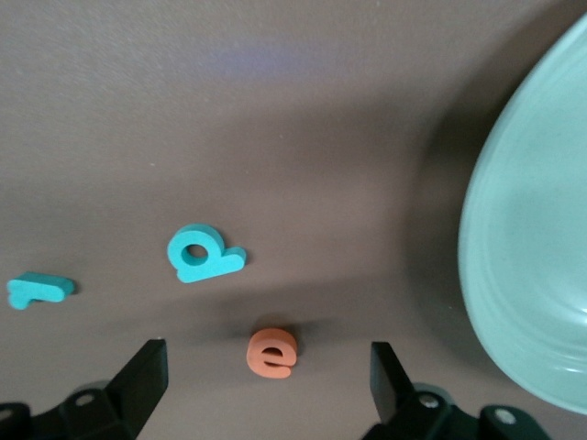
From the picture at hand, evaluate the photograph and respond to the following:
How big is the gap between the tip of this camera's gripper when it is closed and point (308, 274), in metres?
0.04

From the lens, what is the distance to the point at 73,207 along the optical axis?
0.519ft

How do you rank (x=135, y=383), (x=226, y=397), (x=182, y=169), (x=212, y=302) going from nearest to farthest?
(x=135, y=383) < (x=182, y=169) < (x=212, y=302) < (x=226, y=397)

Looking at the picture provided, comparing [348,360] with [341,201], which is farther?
[348,360]

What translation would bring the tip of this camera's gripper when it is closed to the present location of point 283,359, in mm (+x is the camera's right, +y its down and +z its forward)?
(5, 10, 16)

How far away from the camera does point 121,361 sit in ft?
0.62

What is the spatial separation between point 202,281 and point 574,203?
0.17m

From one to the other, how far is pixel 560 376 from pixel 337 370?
4.30 inches

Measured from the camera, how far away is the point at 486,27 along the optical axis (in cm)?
13.1

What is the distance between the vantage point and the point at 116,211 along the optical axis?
0.16 metres

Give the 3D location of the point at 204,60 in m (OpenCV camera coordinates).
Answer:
(-0.035, -0.063, 0.137)

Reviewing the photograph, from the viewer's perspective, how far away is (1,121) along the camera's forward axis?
0.14 metres

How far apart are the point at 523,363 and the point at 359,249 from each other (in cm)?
9.4

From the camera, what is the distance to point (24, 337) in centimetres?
18.3

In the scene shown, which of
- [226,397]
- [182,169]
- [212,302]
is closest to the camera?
[182,169]

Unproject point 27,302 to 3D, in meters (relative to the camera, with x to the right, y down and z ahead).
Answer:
(-0.128, 0.039, 0.167)

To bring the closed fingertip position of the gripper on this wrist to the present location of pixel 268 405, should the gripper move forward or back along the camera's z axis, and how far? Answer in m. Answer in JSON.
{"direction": "forward", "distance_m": 0.035}

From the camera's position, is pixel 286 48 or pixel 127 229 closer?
pixel 286 48

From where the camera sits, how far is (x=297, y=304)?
17.5 centimetres

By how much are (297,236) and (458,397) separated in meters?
0.13

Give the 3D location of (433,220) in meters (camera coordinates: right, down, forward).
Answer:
(0.062, 0.000, 0.159)

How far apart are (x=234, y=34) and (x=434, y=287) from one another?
0.465ft

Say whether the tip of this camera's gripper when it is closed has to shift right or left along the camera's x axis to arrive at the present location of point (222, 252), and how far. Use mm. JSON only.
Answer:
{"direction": "left", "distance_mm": 22}

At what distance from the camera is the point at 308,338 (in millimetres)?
183

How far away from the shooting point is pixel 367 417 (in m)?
0.20

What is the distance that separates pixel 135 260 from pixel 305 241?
0.267 ft

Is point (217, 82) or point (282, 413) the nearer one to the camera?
point (217, 82)
